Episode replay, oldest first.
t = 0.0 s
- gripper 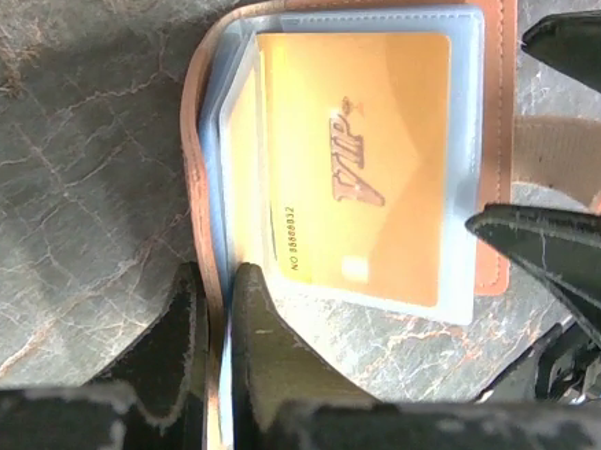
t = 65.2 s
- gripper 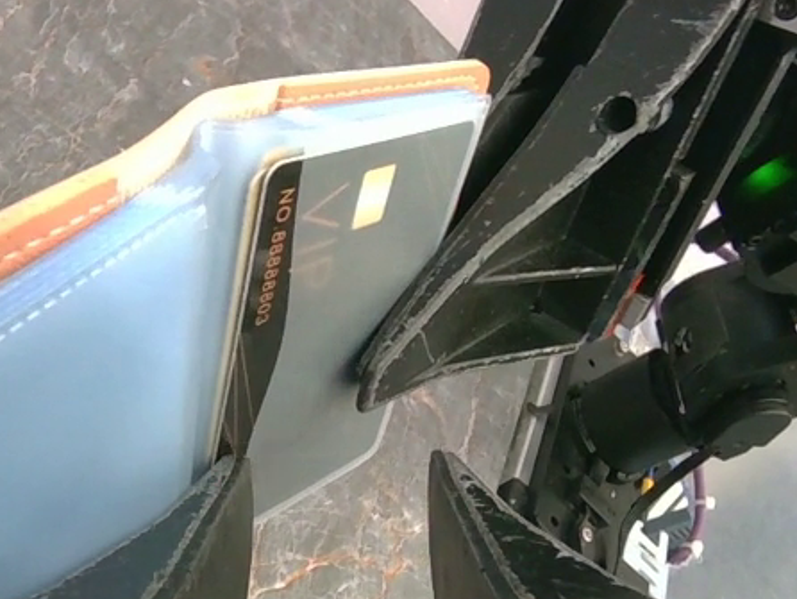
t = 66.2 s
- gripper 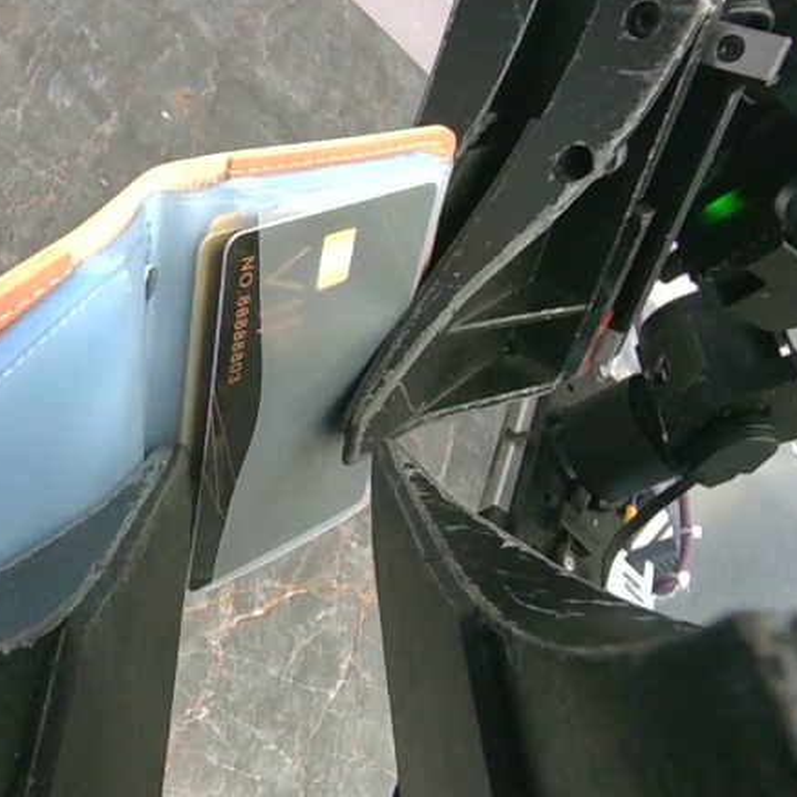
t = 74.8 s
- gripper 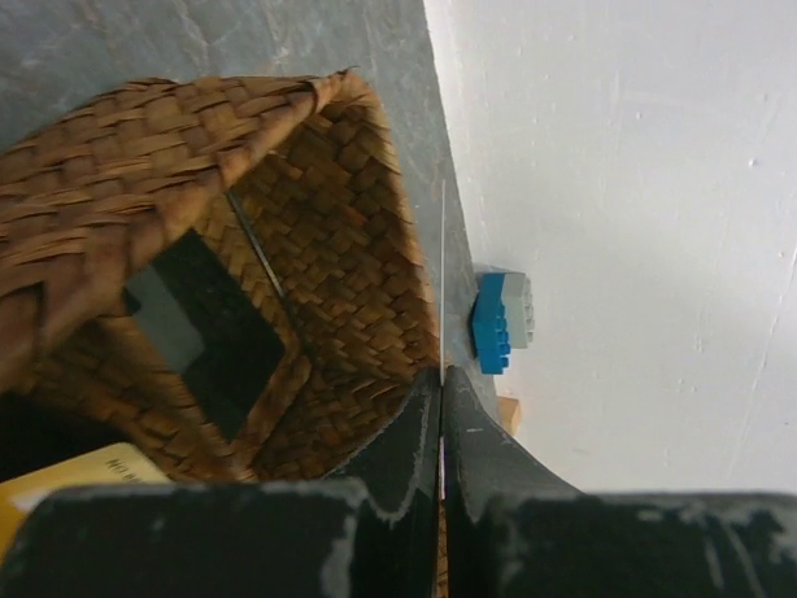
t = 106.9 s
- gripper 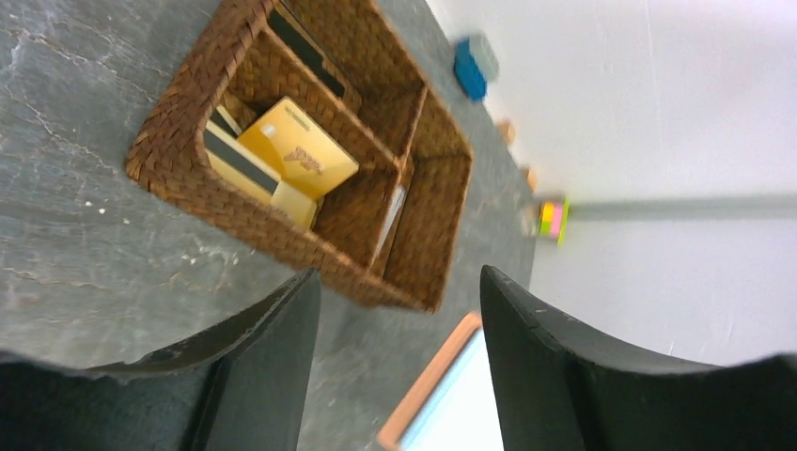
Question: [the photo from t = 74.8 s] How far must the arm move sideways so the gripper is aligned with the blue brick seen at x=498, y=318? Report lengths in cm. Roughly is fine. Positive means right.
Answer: 4

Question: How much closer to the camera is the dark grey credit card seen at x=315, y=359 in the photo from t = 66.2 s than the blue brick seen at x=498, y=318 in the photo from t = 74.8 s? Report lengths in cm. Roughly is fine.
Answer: 32

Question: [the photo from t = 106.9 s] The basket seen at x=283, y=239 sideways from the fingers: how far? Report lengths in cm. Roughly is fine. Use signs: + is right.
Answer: -8

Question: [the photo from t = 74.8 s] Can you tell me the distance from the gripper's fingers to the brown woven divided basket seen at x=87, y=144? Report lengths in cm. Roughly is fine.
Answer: 10

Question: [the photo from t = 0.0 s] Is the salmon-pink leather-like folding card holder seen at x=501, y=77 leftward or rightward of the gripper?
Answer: right

